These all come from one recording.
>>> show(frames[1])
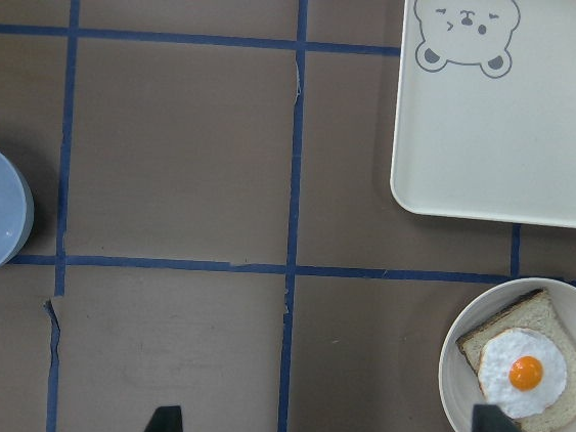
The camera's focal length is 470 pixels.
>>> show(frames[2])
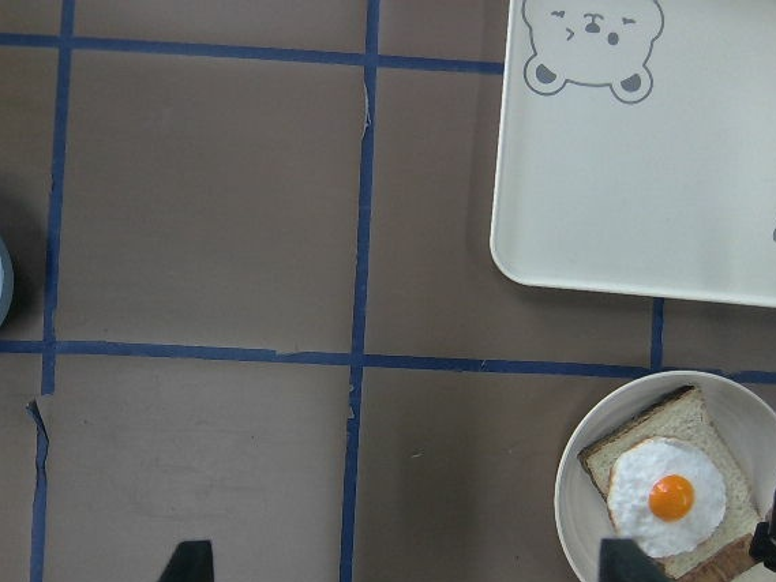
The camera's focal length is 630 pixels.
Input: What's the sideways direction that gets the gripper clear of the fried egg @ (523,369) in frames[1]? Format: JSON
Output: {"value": "left"}
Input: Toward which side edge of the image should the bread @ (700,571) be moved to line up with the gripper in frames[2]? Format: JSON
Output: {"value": "left"}
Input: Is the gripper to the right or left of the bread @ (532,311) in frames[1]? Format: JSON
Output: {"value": "left"}
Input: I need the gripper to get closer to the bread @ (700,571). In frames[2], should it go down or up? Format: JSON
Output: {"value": "down"}
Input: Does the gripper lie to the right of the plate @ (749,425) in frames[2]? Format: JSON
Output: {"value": false}
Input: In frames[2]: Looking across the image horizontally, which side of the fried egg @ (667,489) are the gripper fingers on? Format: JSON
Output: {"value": "left"}
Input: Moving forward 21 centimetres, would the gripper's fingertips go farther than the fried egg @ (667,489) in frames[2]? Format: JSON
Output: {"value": false}
